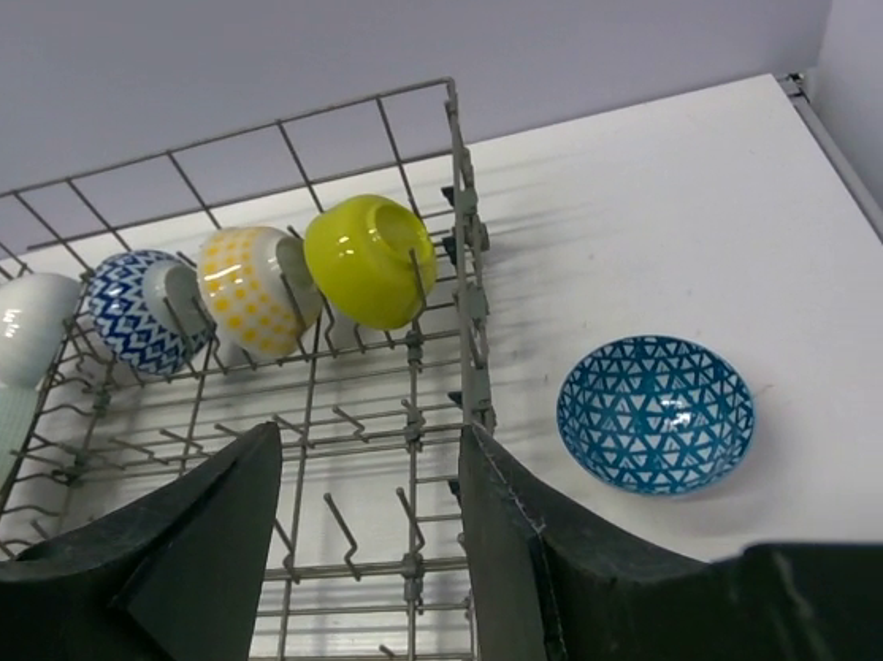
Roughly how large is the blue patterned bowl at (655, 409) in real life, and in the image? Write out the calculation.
Real span ≈ 11.8 cm
Edges: (557, 416), (753, 416)
Apparent span = 753 - 557 = 196 px
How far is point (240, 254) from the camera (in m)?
0.489
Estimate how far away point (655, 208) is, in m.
0.566
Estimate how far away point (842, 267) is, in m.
0.478
